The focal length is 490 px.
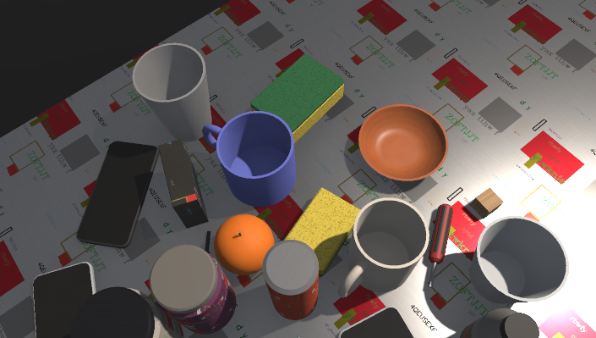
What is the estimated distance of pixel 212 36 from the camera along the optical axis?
761mm

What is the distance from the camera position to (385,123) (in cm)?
66.7

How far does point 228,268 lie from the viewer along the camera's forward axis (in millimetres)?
554

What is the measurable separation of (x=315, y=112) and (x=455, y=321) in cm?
30.7

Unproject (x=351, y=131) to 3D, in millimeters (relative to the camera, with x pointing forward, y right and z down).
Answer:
(676, 73, -51)

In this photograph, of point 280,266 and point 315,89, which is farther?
point 315,89

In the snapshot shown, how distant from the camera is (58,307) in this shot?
1.868 feet

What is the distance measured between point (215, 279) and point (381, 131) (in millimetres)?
319

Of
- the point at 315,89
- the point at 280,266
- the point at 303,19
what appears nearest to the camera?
the point at 280,266

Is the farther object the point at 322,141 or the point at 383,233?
the point at 322,141

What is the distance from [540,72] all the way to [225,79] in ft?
1.480

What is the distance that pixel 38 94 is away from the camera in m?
0.817

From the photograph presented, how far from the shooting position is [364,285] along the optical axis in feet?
1.879

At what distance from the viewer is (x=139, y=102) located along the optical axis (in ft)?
2.322

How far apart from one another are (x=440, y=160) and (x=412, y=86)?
0.442 feet

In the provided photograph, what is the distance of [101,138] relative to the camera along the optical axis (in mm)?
682

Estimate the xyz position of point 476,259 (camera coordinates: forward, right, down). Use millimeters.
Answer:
(524, 188, 95)
